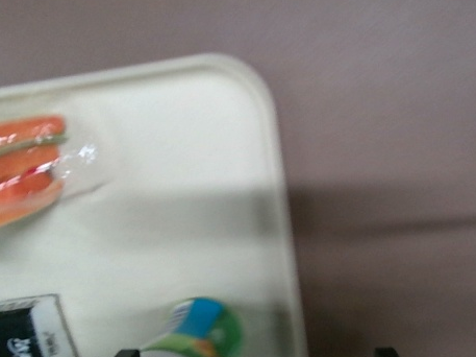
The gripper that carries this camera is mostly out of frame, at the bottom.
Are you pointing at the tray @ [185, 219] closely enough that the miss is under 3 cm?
No
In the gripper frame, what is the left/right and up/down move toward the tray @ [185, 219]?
Left 5.0 cm, then up 3.9 cm
